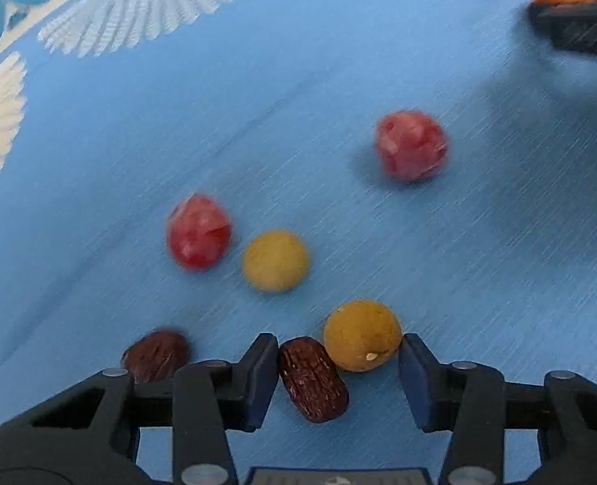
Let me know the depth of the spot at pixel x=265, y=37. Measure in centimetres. The spot at pixel x=265, y=37 sits about 25.4 cm away.
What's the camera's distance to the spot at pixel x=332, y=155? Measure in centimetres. I'd estimate 20.7 cm.
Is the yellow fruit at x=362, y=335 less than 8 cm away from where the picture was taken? no
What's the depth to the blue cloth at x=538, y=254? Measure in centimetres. 16.3 cm from the camera.
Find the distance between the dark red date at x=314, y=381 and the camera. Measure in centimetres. It's 14.6 cm away.
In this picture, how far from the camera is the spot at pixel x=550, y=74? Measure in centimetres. Its depth is about 19.6 cm.
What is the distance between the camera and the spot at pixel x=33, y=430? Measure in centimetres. About 6.7 cm from the camera.
